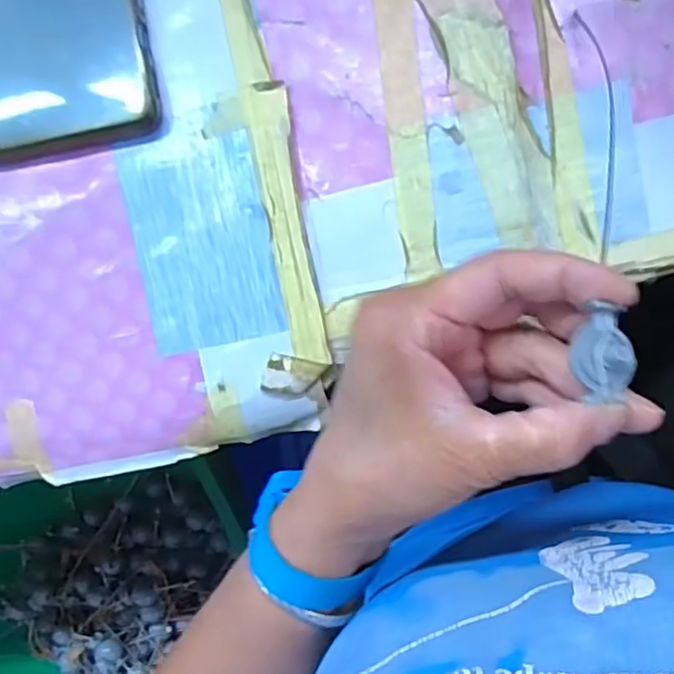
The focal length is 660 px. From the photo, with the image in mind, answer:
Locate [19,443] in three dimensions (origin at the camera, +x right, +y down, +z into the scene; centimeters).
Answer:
(-16.0, 5.9, 35.8)

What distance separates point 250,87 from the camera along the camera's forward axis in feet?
1.071

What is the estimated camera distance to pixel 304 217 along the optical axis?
1.055 ft

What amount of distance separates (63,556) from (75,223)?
533 mm

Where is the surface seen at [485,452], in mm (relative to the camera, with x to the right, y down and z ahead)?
(53, 41, 219)

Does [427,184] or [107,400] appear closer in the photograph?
[427,184]

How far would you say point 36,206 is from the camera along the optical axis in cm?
35.5

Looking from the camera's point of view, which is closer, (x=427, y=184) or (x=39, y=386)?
(x=427, y=184)

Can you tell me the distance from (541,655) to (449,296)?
0.133 meters

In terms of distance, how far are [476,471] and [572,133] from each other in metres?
0.170

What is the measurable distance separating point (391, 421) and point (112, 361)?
175mm

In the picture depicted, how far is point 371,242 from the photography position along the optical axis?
0.315 metres

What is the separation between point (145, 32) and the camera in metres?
0.339

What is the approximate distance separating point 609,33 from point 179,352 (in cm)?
24.5

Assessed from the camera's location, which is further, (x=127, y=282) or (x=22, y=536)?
(x=22, y=536)

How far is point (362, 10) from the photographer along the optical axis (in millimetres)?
317

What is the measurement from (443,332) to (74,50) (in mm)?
227

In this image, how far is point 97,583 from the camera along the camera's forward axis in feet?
2.257

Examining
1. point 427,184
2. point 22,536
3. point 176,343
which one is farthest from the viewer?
point 22,536

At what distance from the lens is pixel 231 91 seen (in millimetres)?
334

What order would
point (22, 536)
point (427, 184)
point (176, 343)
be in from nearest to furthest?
point (427, 184)
point (176, 343)
point (22, 536)

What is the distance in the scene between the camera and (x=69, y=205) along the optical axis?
351 mm

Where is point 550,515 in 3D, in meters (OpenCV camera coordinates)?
(0.113, 0.095, 0.320)
